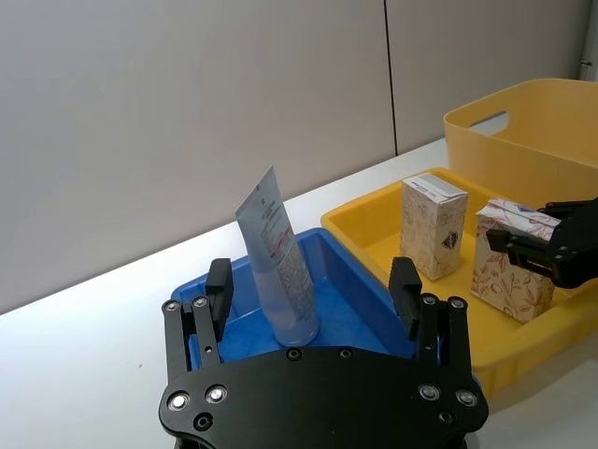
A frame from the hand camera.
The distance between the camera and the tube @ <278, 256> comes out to 0.282 m.
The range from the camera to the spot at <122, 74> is 0.411 m.
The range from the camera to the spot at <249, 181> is 0.557 m.
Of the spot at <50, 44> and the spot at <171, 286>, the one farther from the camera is the spot at <171, 286>.
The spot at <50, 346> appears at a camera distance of 0.418 m.
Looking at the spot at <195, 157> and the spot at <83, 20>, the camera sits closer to the spot at <83, 20>.
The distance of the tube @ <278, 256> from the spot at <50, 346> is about 0.323 m.
